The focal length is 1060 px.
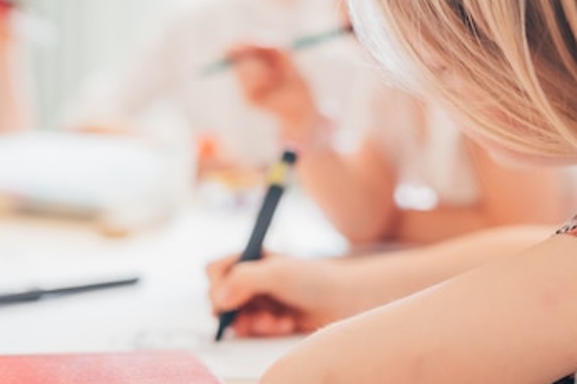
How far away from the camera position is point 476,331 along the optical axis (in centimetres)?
47

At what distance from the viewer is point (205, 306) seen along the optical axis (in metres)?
0.83

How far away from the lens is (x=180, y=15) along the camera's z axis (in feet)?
7.21

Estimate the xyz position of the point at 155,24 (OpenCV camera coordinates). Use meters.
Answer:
(-0.28, -0.35, 2.25)

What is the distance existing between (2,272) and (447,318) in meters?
0.57

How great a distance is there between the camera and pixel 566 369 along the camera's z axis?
18.5 inches

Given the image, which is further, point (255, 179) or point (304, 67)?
point (304, 67)

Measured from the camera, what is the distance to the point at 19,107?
195 centimetres

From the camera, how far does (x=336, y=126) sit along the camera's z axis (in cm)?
135

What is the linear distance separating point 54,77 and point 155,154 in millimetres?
1786

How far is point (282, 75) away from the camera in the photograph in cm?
118

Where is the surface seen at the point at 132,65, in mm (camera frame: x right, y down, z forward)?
(-319, -258, 2199)

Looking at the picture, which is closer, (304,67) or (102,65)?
(304,67)

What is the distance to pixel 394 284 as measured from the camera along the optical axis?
770 mm

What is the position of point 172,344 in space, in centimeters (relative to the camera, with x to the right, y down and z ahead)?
(-8, 10, 71)

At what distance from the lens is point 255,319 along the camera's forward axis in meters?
0.74

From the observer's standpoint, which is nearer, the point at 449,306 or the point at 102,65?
the point at 449,306

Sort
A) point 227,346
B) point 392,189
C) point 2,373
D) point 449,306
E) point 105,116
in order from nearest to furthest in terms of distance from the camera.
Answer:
point 449,306 < point 2,373 < point 227,346 < point 392,189 < point 105,116

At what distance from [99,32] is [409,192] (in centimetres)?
176

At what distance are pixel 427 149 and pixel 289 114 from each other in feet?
0.55

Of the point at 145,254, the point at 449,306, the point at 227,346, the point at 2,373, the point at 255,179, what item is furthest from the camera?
the point at 255,179

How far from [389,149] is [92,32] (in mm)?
1738

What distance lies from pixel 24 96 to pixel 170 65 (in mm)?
343
